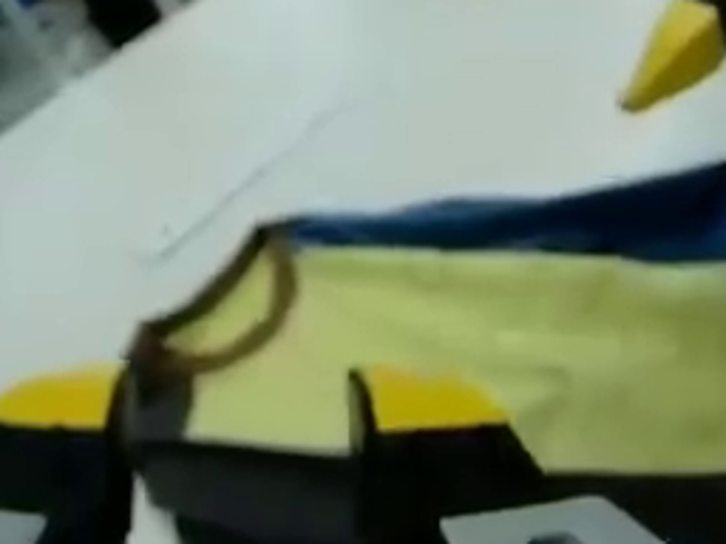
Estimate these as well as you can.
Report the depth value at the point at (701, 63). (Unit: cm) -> 19.0 cm
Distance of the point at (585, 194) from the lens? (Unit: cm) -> 35.7 cm
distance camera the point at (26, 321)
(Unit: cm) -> 46.9 cm
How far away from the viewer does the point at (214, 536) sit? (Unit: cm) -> 27.4 cm
